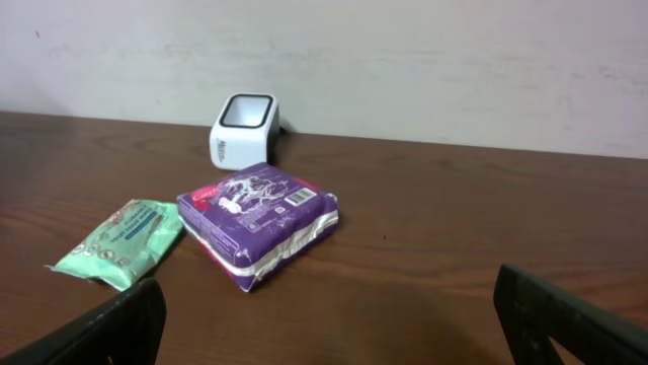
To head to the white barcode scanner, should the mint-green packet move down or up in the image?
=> Up
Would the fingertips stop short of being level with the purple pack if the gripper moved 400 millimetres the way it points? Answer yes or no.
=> No
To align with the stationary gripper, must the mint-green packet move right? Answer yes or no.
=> Yes
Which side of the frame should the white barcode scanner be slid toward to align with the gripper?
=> Right
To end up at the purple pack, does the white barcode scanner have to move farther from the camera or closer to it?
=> Closer
